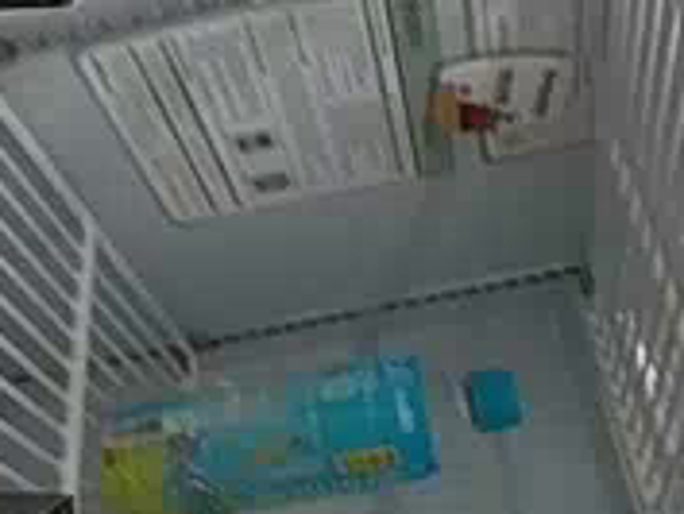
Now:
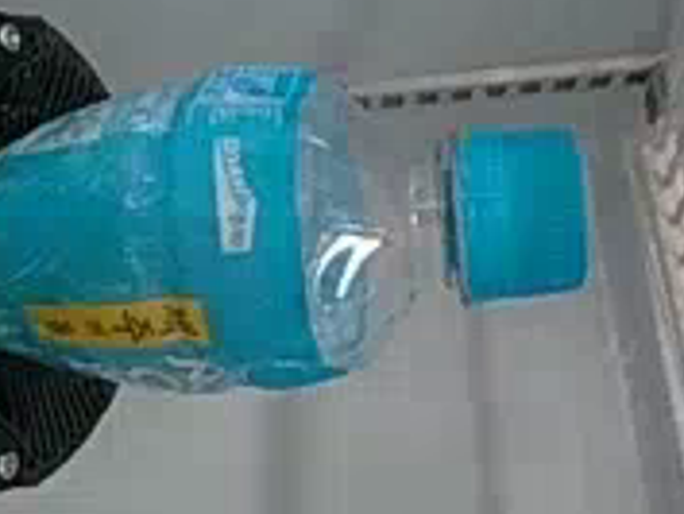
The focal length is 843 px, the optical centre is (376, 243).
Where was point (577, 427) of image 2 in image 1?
[565, 483]
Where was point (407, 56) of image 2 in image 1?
[437, 274]
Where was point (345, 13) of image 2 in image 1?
[401, 258]
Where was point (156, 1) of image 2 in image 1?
[297, 265]
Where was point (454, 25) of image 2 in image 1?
[462, 257]
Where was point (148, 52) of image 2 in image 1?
[289, 289]
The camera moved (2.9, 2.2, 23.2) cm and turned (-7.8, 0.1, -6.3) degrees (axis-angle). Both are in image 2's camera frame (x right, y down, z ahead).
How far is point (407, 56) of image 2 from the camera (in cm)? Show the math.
Same point in image 1: (437, 274)
Lens distortion: small
With the camera's turn undone = (437, 274) rotated by (7.8, -0.1, 6.3) degrees = (438, 166)
Disparity in y = 166 - 56 = 110 px
Pixels from centre = 166 - 243 = -77 px
Depth = (focal length · move down - pixels from centre · move ahead) / disparity = (843 · 2.2 - (-77) · 23.2) / 110 = (1854.6 - (-1786.4)) / 110 = 3641 / 110 = 33.1 cm
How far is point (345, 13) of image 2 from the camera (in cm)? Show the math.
Same point in image 1: (401, 258)
Lens distortion: small
With the camera's turn undone = (401, 258) rotated by (7.8, -0.1, 6.3) degrees = (404, 146)
Disparity in y = 146 - 13 = 133 px
Pixels from centre = 146 - 243 = -97 px
Depth = (focal length · move down - pixels from centre · move ahead) / disparity = (843 · 2.2 - (-97) · 23.2) / 133 = (1854.6 - (-2250.4)) / 133 = 4105 / 133 = 30.9 cm
